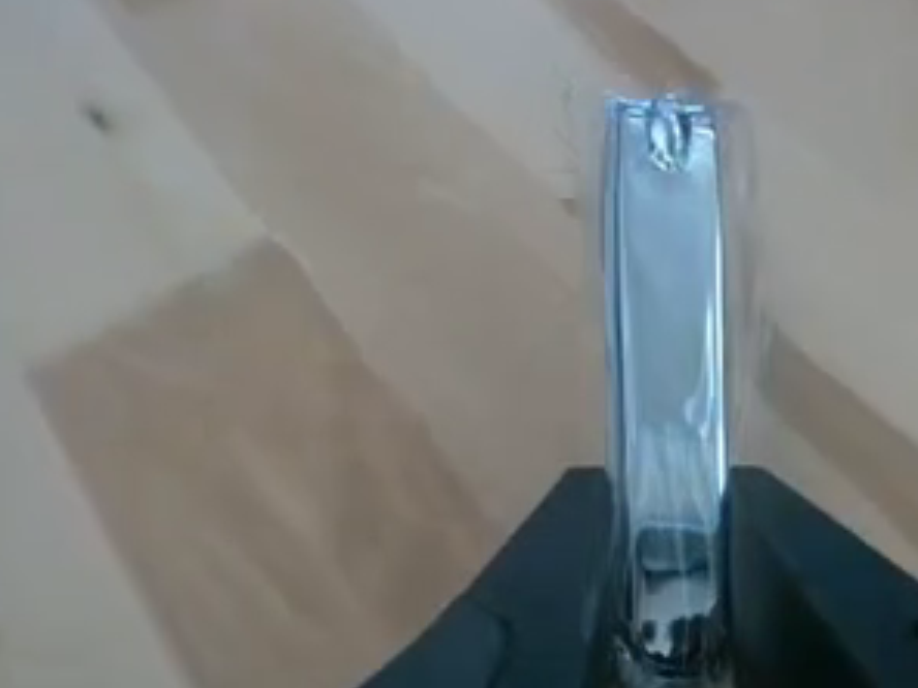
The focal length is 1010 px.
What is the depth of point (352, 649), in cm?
13.6
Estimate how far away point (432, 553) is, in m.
0.143
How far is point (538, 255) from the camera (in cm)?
17.4
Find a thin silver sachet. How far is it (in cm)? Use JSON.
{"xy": [668, 367], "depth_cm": 11.1}
